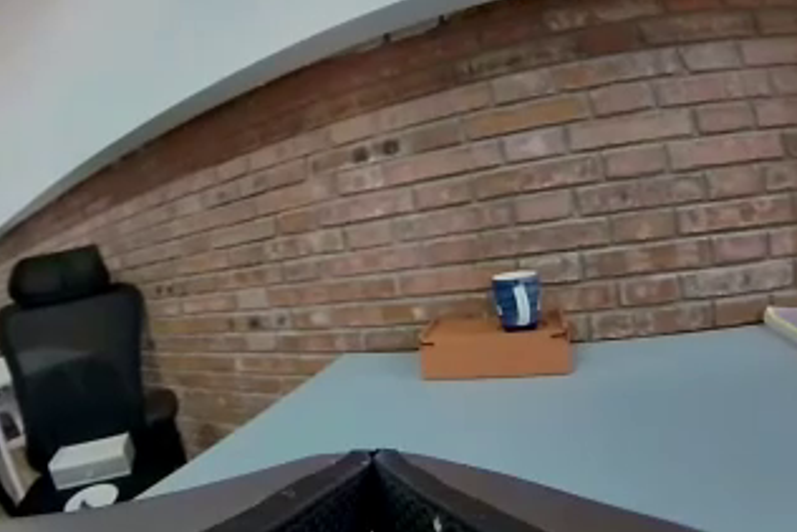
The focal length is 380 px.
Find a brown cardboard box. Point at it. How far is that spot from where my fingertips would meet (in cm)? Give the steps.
Where the fingertips would meet: pixel (346, 449), depth ≈ 10.7 cm
Brown cardboard box: pixel (460, 346), depth ≈ 60.2 cm
Forward = object depth - fingertip depth = 60.2 - 10.7 = 49.5 cm
Right of the fingertips ≈ 15.3 cm
Down from the fingertips ≈ 7.1 cm
Distance = √(forward² + right² + down²) = √(49.5² + 15.3² + 7.1²) = 52.3 cm
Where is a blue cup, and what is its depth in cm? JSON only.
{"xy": [515, 293], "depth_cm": 56.2}
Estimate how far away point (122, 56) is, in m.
0.907
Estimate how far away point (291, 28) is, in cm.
67.0
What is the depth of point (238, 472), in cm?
43.6
